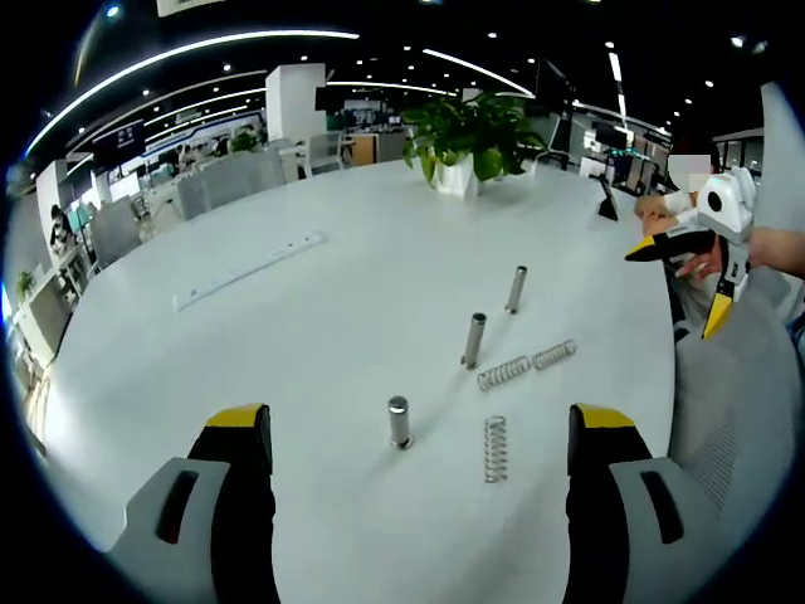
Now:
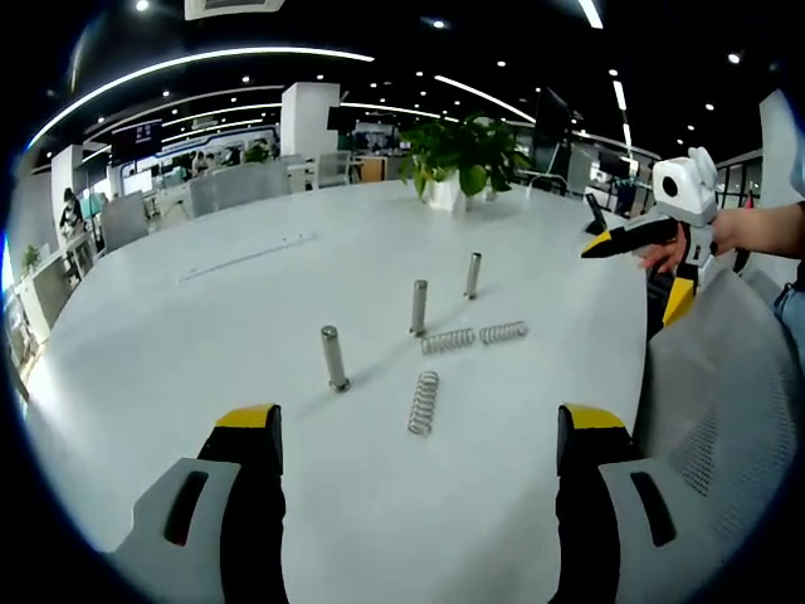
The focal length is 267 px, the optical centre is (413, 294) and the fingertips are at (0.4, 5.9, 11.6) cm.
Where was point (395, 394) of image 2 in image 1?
[462, 444]
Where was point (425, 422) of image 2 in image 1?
[499, 472]
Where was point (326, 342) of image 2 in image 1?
[392, 417]
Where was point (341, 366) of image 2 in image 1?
[407, 428]
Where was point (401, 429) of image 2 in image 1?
[477, 484]
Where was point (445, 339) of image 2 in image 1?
[501, 371]
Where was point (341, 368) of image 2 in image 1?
[407, 429]
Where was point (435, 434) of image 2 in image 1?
[510, 483]
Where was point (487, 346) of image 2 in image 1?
[540, 372]
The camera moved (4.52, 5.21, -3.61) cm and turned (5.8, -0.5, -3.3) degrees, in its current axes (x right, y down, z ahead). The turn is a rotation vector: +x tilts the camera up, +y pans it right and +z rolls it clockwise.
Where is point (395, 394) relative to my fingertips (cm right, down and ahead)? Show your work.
In image 1: (462, 444)
Lens distortion: too large to triangulate
Estimated depth ≈ 19.9 cm
Right of the camera ≈ -1.4 cm
Down from the camera ≈ 7.9 cm
Offset = (right, down, depth) − fingertips = (-1.4, 7.9, 19.9) − (0.4, 5.9, 11.6) = (-1.8, 2.0, 8.3) cm
Is that point where the fingertips would close? no
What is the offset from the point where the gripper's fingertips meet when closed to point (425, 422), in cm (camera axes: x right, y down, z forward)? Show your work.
In image 1: (499, 472)
Lens distortion: too large to triangulate
Estimated depth ≈ 17.8 cm
Right of the camera ≈ 0.9 cm
Down from the camera ≈ 9.4 cm
Offset = (right, down, depth) − fingertips = (0.9, 9.4, 17.8) − (0.4, 5.9, 11.6) = (0.5, 3.5, 6.2) cm
Is that point where the fingertips would close? no
